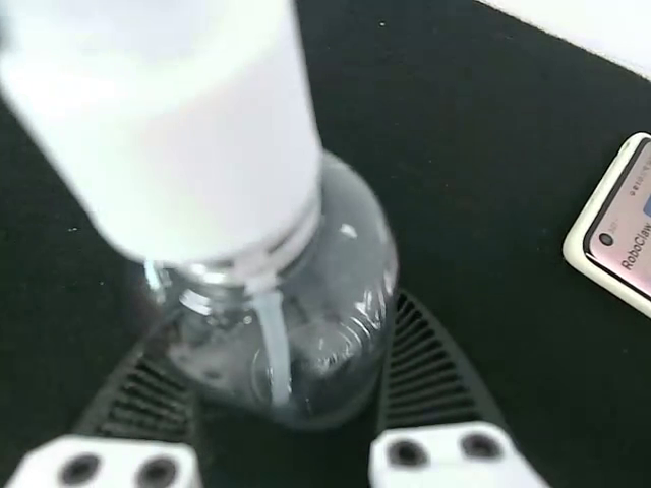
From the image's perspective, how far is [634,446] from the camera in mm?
142

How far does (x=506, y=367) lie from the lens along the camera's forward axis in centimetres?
15.1

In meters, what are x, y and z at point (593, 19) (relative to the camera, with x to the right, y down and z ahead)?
(0.142, -0.113, 0.239)

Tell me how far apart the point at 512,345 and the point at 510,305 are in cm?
1.4

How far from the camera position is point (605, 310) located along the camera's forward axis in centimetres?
16.2

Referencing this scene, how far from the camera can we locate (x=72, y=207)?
16.5 cm

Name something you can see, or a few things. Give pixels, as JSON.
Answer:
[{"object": "capped bottle", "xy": [316, 295]}]

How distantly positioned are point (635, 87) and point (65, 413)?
0.271 metres

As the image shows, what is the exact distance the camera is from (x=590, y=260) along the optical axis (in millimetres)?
165

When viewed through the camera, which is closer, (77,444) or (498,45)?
(77,444)

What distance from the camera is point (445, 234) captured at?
0.574 ft

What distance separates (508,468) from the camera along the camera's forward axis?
77mm

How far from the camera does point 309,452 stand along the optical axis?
0.440 ft

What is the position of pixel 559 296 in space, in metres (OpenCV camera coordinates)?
(0.085, 0.021, 0.164)

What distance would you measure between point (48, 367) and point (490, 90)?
0.206 meters

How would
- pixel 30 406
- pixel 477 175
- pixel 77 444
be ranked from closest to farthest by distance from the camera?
pixel 77 444 → pixel 30 406 → pixel 477 175

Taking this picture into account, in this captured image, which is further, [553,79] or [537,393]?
[553,79]

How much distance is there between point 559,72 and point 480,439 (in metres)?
0.202
